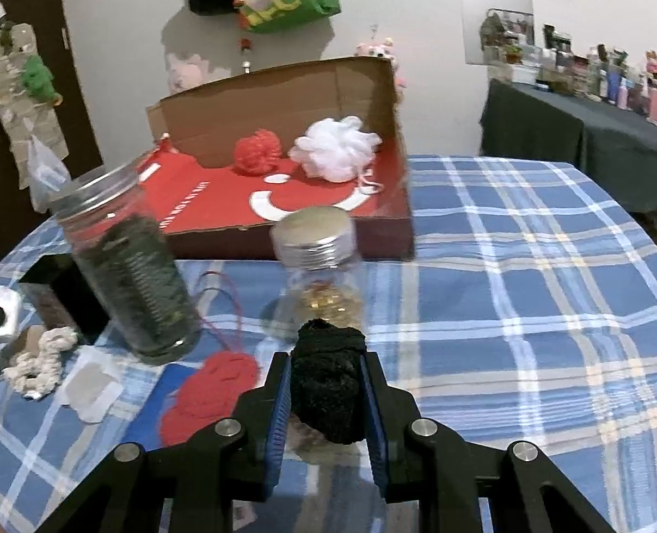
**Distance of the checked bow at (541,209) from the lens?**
This image doesn't seem to have a checked bow in it.

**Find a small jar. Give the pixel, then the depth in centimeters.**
(319,274), 16.3 cm

